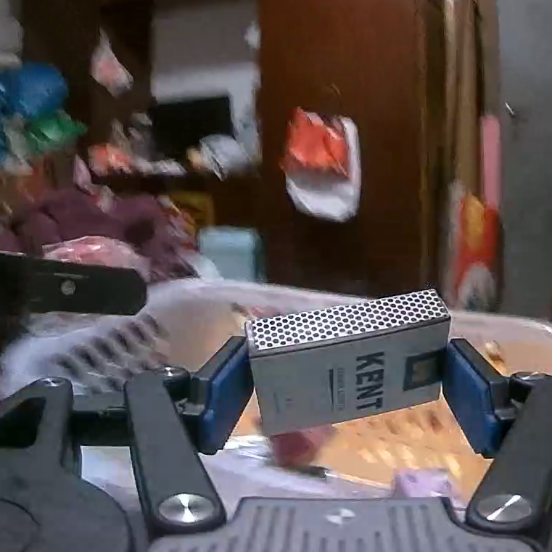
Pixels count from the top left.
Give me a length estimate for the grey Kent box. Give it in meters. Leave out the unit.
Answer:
0.05
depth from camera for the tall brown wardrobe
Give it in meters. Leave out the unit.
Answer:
2.36
